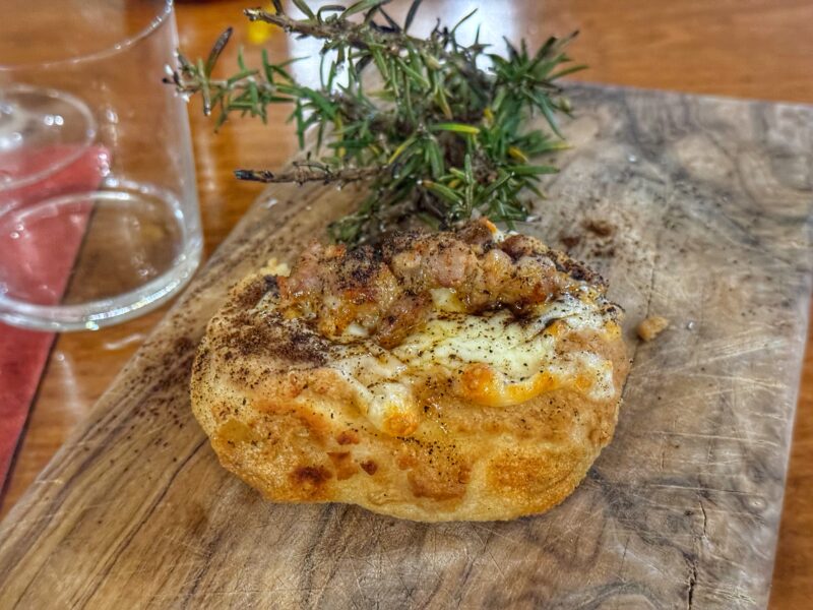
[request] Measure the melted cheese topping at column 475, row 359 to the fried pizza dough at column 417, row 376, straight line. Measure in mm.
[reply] 13 mm
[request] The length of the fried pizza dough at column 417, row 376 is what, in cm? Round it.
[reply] 10 cm
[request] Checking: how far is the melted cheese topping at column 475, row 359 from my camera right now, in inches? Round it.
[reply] 12 in
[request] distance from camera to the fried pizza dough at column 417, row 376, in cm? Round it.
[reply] 31 cm
